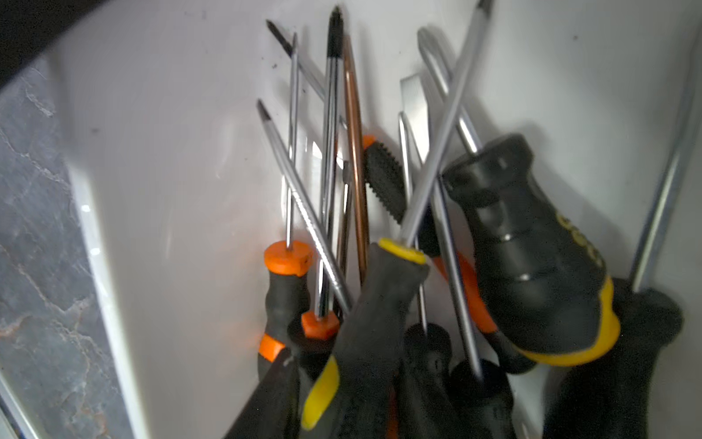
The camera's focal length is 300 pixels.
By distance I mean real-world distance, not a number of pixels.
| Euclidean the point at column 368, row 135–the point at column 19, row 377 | 31.1cm. |
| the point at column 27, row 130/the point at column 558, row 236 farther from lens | The point at column 27, row 130. |
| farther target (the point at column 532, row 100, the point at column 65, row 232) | The point at column 65, row 232. |
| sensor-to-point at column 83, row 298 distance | 20.7cm. |
